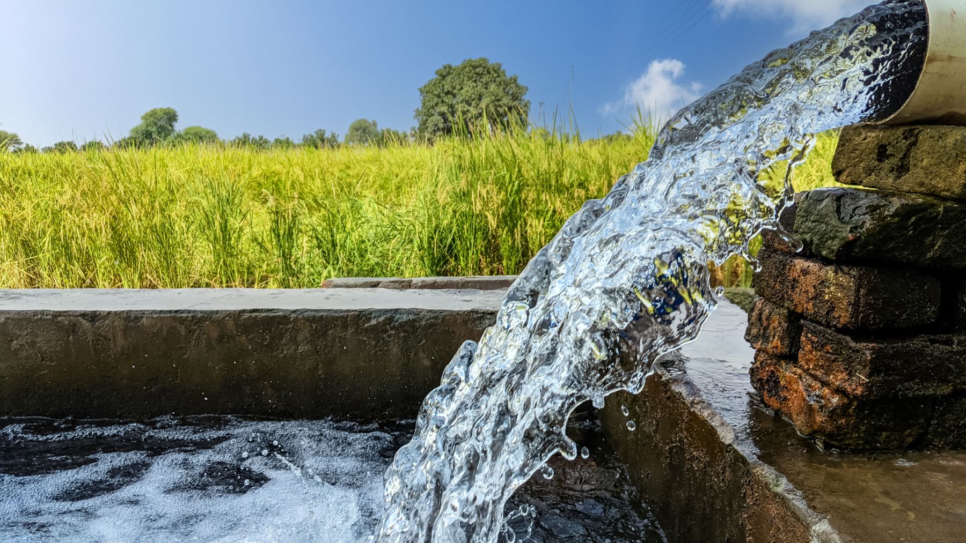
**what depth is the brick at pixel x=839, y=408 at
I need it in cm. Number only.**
97.1

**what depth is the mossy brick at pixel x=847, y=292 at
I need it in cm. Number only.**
96.8

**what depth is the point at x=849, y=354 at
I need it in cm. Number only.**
97.3

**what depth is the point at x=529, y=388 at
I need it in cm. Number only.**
112.1

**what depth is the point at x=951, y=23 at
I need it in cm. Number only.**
96.6

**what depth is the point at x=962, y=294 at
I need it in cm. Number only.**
98.4

